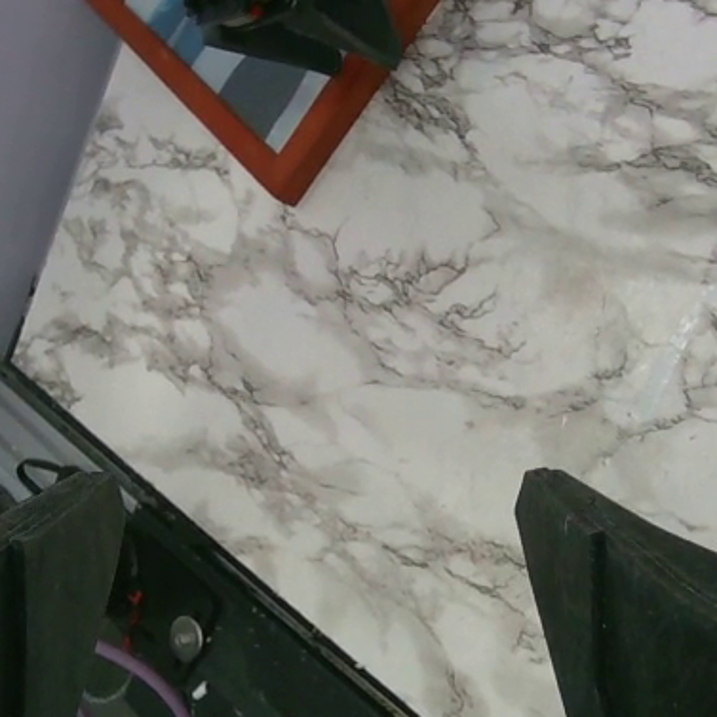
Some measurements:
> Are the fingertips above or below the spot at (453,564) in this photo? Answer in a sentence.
In the photo, the fingertips are above the spot at (453,564).
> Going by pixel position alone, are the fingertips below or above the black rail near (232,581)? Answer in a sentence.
In the photo, the fingertips are above the black rail near (232,581).
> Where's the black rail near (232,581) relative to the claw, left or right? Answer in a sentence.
Relative to the gripper, the black rail near (232,581) is on the left.
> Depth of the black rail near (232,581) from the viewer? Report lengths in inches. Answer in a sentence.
The range from the camera to the black rail near (232,581) is 19 inches.
